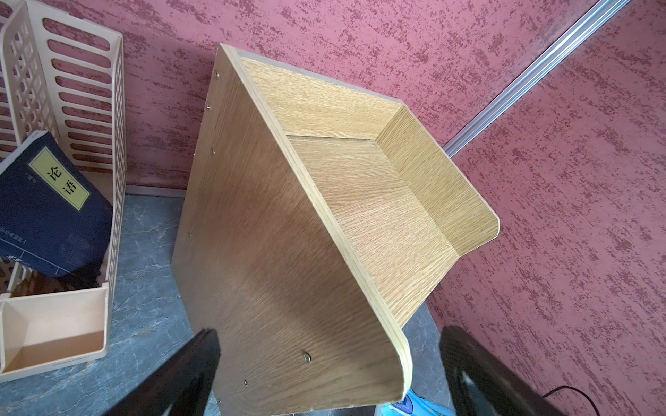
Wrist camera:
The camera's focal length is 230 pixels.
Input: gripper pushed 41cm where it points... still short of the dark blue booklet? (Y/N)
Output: N
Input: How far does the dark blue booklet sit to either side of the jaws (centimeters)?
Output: left 36.1cm
